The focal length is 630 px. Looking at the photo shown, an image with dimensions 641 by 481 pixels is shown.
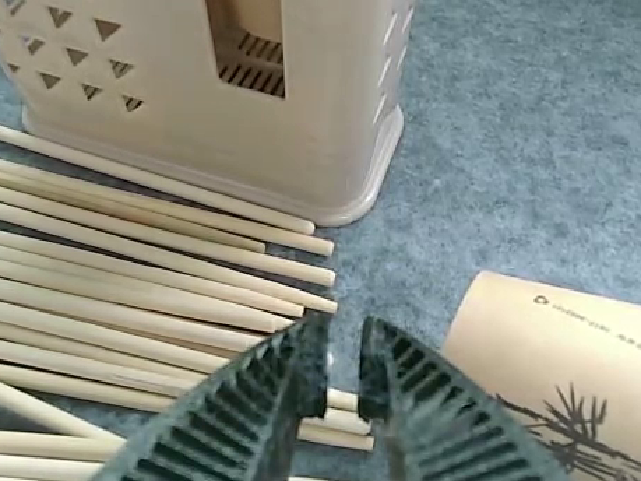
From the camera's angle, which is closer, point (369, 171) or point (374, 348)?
point (374, 348)

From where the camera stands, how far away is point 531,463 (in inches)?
3.37

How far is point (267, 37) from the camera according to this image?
17.6 centimetres

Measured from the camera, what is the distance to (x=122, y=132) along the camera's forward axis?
226 mm

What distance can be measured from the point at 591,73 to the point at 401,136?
0.327ft

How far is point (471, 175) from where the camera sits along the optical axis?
0.243 metres

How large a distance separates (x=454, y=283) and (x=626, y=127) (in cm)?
11.3

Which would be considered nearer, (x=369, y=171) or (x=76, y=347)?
(x=76, y=347)

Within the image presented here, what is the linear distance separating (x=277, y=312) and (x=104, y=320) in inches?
2.07

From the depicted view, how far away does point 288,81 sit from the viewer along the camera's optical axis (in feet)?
0.587

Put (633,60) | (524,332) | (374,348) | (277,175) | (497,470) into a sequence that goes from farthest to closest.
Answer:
(633,60) > (277,175) > (524,332) > (374,348) > (497,470)

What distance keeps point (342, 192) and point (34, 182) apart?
0.110 metres

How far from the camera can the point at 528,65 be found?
0.280 m

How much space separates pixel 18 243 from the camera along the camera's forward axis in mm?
219

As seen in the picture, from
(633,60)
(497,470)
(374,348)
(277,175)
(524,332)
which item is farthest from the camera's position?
(633,60)

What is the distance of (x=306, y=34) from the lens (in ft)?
0.532

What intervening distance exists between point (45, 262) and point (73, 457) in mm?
68

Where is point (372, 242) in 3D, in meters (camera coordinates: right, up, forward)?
(0.019, -0.001, 0.225)

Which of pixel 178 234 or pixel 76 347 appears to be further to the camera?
pixel 178 234

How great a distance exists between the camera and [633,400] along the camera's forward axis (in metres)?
0.131

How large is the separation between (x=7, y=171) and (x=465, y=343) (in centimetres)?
17.7

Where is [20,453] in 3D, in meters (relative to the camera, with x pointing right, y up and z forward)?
(-0.079, -0.056, 0.177)

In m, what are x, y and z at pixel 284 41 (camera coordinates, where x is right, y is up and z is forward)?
(-0.010, 0.053, 0.166)
